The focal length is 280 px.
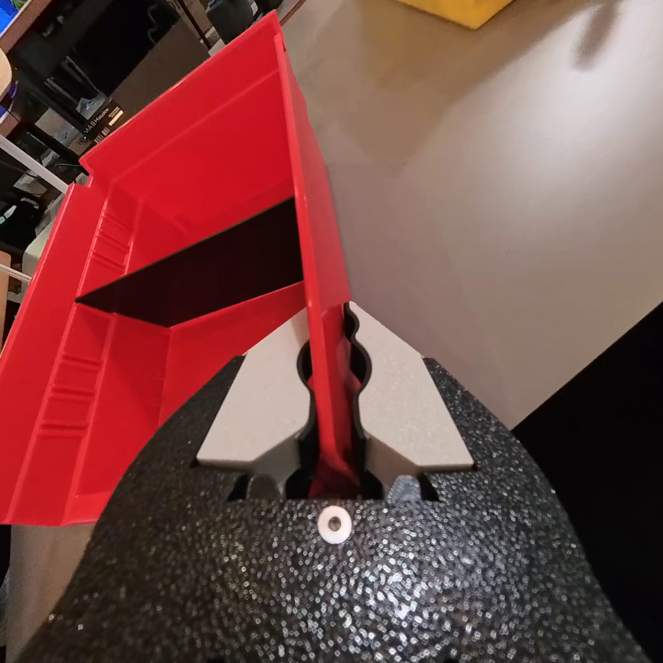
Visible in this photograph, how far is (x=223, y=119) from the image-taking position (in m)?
0.236

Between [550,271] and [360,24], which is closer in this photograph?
[550,271]

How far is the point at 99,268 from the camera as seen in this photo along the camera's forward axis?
228 mm

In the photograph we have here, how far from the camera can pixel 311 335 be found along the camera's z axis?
0.324 ft

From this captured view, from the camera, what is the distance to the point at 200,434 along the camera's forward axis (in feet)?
0.227

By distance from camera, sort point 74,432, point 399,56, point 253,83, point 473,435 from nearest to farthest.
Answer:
point 473,435 → point 74,432 → point 253,83 → point 399,56

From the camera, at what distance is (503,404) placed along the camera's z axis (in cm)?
14.6

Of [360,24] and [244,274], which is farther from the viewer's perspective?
[360,24]

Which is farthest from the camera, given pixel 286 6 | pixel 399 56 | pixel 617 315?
pixel 286 6

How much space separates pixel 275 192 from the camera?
287 mm

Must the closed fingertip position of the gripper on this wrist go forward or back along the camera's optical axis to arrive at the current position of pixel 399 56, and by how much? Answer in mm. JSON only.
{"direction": "forward", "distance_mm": 133}

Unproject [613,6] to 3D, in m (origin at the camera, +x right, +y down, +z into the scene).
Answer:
(0.205, -0.236, 0.202)

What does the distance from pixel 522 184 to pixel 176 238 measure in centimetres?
32.0

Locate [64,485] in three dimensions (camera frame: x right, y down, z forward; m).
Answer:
(-0.168, 0.097, 0.175)

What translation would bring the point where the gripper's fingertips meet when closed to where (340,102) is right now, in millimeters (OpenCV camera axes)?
(10, -231, 147)

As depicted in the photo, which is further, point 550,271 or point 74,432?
point 74,432

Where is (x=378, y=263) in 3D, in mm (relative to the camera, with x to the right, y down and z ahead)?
(35, -51, 209)

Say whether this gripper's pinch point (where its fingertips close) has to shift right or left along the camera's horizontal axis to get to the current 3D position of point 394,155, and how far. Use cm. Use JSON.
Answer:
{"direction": "right", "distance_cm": 5.4}

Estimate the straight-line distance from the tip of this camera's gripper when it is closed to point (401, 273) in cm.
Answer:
7.3

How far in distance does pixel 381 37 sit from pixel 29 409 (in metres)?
0.467

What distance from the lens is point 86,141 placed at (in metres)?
2.693

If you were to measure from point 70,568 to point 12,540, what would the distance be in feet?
0.341

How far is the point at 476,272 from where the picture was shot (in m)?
0.176

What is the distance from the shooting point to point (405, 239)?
20.6 cm

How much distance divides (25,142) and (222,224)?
214.3 centimetres

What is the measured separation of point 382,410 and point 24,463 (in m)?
0.219

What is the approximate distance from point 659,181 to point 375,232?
16.0cm
